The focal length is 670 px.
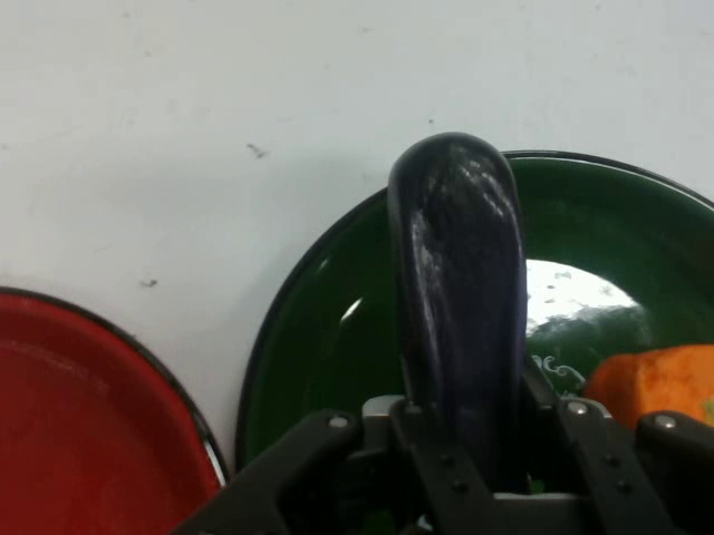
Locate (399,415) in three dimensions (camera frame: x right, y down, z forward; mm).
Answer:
(8, 30, 136)

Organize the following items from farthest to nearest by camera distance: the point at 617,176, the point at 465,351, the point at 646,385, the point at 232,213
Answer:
the point at 232,213, the point at 617,176, the point at 646,385, the point at 465,351

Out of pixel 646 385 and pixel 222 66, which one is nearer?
pixel 646 385

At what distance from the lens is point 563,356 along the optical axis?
0.28m

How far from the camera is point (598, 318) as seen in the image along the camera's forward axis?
0.28m

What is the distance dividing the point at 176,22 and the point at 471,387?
280 millimetres

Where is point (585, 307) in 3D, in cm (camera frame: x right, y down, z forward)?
(9.5, 1.7, 28.3)

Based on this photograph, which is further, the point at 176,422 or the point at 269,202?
the point at 269,202

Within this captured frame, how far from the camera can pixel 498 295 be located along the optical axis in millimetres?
156

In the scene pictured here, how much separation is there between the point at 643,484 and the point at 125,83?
1.028 ft

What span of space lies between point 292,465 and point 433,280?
56mm

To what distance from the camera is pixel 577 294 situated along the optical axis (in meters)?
0.28

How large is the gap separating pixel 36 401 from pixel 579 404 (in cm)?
22.7

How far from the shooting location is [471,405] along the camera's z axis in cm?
15.3

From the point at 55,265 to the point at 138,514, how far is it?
0.12 metres

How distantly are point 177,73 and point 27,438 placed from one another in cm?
18.5

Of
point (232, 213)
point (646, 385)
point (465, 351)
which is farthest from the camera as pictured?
point (232, 213)

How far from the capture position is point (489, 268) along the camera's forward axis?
0.16m

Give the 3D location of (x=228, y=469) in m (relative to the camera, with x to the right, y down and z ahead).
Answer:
(-0.051, 0.080, 0.267)

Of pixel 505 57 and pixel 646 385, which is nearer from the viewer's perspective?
pixel 646 385

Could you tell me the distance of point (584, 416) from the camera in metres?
0.13

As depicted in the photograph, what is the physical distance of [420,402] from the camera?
0.477 ft

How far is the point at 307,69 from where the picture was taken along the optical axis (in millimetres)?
339
